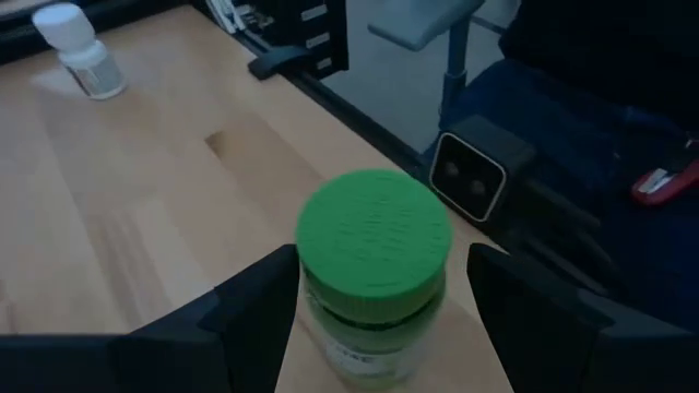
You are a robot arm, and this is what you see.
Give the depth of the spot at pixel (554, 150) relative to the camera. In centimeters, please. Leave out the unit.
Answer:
47.3
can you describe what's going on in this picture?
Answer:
a bottle with a green lid stands on a light wooden table between two black gripper fingers. a smaller white bottle sits farther back on the table. beyond the table edge there's a dark boxy device with two round lenses, part of a chair, and someone in dark clothing.
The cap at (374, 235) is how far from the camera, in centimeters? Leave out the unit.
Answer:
9.0
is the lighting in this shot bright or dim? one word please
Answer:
dim
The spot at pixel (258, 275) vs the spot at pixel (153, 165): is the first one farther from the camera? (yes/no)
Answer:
No
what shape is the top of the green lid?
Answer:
round, like a disc
